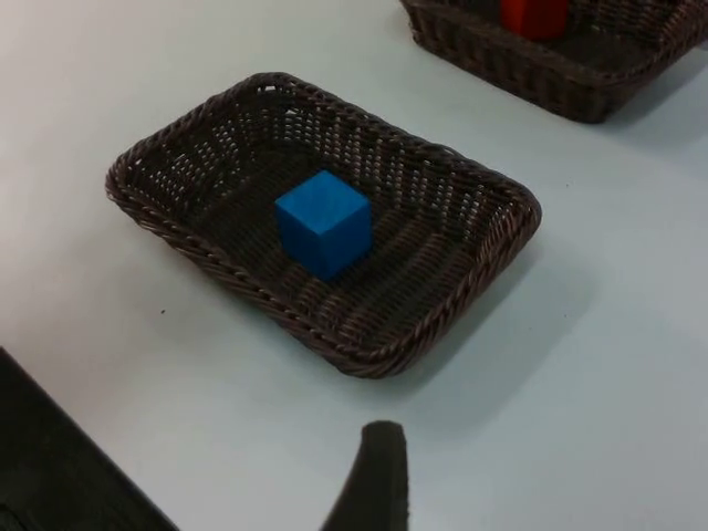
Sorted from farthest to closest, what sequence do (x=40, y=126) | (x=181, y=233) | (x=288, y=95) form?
1. (x=40, y=126)
2. (x=288, y=95)
3. (x=181, y=233)

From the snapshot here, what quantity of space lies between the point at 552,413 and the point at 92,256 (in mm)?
367

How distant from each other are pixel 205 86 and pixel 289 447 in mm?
419

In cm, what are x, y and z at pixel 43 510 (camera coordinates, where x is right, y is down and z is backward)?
(-18.4, 13.5, -40.5)

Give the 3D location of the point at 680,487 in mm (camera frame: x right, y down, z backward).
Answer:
(189, 117, -393)

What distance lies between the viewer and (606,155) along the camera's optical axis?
0.59 meters

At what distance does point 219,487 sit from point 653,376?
0.931 feet

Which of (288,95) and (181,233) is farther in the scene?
(288,95)

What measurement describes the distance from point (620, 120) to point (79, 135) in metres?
0.50

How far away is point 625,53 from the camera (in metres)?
0.66

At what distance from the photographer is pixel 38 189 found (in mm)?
597

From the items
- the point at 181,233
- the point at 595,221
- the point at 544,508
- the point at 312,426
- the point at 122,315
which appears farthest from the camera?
the point at 595,221

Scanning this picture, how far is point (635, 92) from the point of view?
1.919 ft

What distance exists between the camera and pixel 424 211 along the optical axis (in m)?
0.53

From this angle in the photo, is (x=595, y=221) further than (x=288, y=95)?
No

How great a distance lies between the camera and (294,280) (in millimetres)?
500

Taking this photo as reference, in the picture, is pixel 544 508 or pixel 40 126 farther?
pixel 40 126

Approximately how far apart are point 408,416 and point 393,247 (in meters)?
0.14

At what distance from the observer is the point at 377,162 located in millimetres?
539

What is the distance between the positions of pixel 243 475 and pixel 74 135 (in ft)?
1.31

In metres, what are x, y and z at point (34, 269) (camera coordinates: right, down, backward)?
(-0.249, -0.012, -0.534)

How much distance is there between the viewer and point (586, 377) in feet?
1.46

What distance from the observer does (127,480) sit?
1.357 feet
